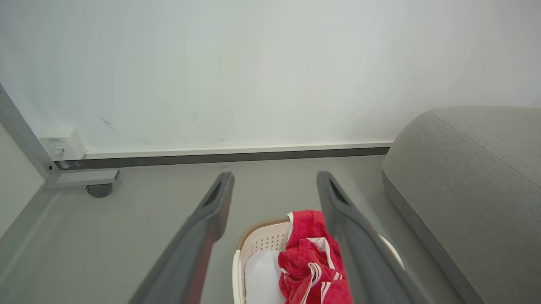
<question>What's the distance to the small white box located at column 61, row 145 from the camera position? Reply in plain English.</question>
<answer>The camera is 0.598 metres from the small white box located at column 61, row 145.</answer>
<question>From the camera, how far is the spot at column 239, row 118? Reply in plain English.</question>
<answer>Roughly 0.693 metres.</answer>
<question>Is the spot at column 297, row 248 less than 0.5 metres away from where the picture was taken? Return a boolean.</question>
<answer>True</answer>
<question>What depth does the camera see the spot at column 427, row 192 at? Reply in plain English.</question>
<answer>About 0.497 metres from the camera.</answer>
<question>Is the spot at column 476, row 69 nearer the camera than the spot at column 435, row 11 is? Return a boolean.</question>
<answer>False</answer>
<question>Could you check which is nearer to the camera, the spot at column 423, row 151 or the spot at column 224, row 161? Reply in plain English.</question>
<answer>The nearer one is the spot at column 423, row 151.</answer>
